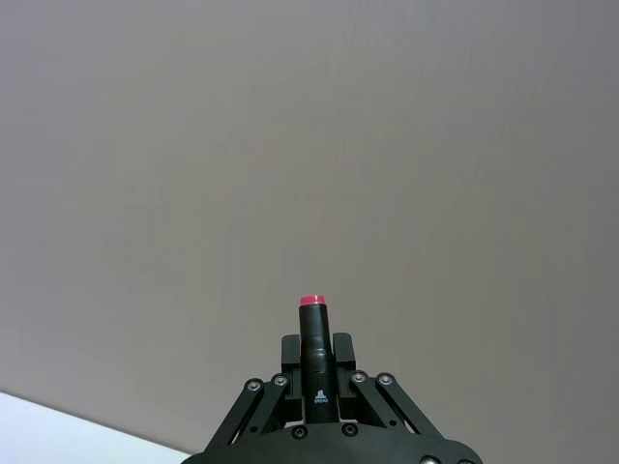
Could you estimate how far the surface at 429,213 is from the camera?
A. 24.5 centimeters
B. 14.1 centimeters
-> A.
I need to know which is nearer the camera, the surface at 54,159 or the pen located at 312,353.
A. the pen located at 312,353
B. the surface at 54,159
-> A.
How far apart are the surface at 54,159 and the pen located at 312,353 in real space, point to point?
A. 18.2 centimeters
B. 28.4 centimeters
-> B.
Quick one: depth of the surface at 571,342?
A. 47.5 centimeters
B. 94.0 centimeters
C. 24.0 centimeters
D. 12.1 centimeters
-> C.
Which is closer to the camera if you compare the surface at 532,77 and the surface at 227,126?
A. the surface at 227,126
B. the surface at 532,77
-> B.
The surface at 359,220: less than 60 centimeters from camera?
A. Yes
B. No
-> A.
